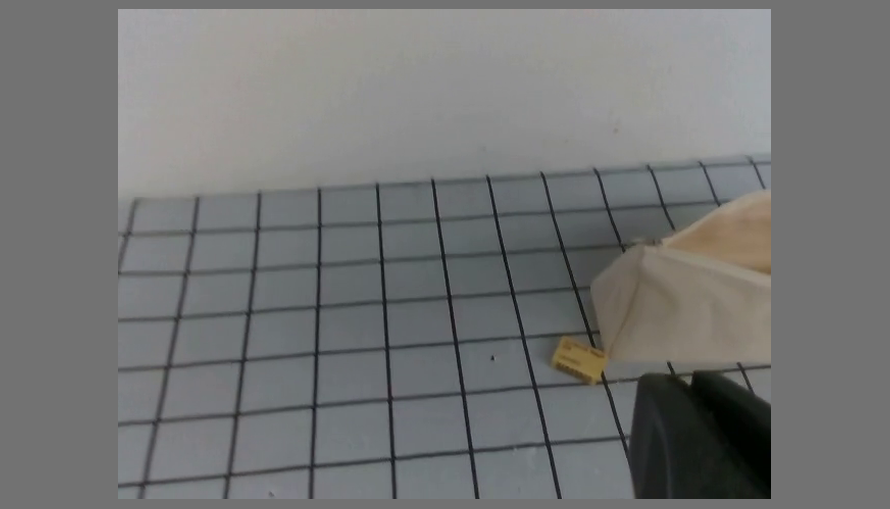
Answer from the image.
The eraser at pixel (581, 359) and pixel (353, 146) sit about 25 centimeters from each other.
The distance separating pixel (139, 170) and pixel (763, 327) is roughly 48 centimeters.
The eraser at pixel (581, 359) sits 44 centimeters from the camera.
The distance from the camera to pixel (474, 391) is 43 centimeters.
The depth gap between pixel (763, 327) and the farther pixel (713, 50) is 10 centimeters.
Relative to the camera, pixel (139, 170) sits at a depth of 52 centimeters.
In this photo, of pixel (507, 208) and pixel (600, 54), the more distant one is pixel (507, 208).
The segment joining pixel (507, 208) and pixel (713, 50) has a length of 20 centimeters.
